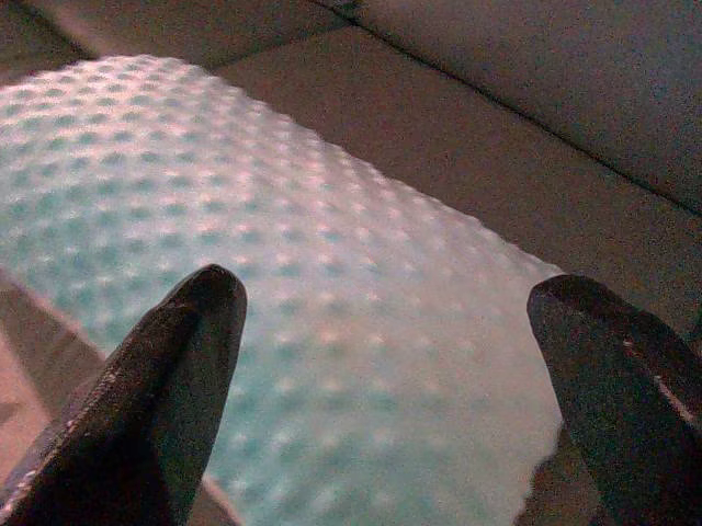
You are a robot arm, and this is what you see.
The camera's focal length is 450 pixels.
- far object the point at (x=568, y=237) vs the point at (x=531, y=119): The point at (x=531, y=119)
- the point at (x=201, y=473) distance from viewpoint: 7.7 centimetres
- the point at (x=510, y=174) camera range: 39.8 centimetres
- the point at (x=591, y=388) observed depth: 8.0 centimetres
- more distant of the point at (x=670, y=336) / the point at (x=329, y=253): The point at (x=329, y=253)
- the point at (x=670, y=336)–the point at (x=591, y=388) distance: 1.6 centimetres
